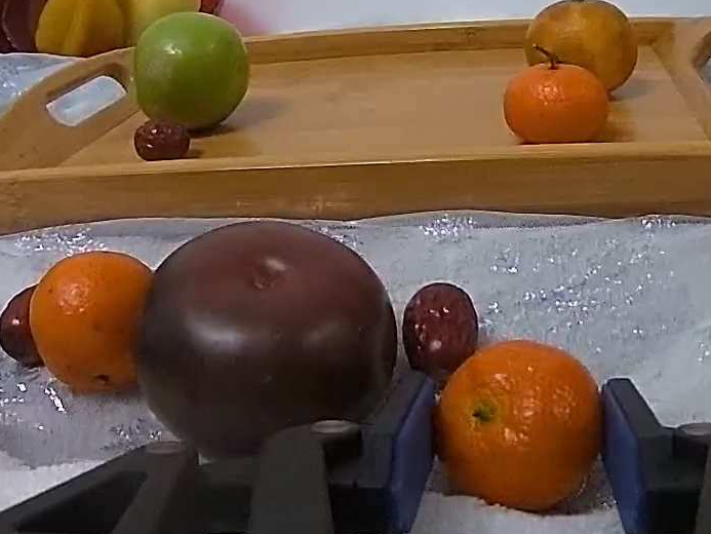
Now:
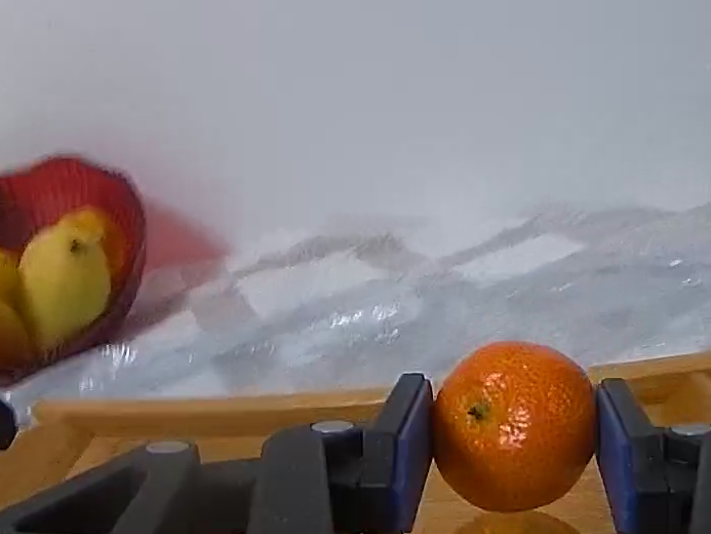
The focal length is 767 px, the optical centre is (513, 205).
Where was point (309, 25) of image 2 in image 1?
out of view
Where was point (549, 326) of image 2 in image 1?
hidden
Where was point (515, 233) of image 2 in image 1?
hidden
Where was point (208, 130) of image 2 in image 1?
out of view
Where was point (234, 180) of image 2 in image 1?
out of view
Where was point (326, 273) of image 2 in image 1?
hidden
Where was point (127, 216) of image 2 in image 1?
out of view
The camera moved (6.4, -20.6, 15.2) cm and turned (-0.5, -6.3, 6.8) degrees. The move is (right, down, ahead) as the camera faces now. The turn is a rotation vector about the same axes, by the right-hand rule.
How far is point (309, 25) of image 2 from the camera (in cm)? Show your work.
In image 1: out of view, so can't triangulate
Depth by eye ≈ 58.4 cm
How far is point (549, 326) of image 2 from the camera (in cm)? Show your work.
In image 1: hidden, so can't triangulate
Depth by eye ≈ 41.8 cm
